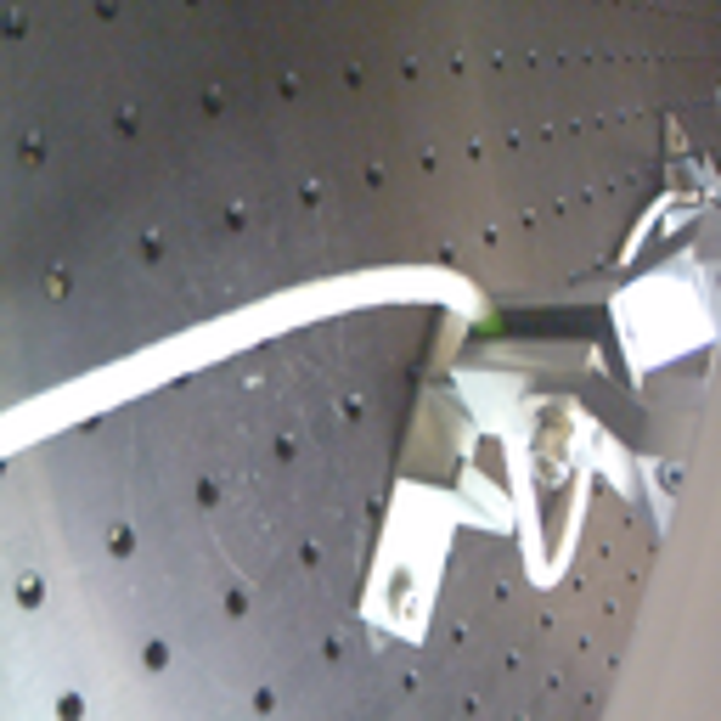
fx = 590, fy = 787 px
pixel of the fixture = (447, 487)
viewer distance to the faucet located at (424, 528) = not in frame
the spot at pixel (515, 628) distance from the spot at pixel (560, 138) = 6.2 in
